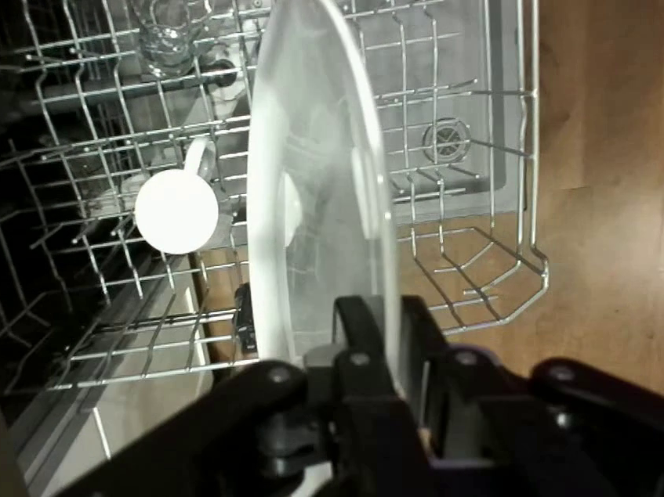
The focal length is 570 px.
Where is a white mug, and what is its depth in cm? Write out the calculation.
Pixel: (180, 208)
Edges: (134, 209), (215, 189)
Size in pixels = √((215 - 134)² + (209 - 189)²) = 83 px
Real size ≈ 8.2 cm
Depth = focal length · real size / size in pixels = 570 · 8.2 / 83 = 56.3 cm
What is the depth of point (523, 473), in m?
0.088
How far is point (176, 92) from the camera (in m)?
0.624
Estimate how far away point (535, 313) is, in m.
1.371
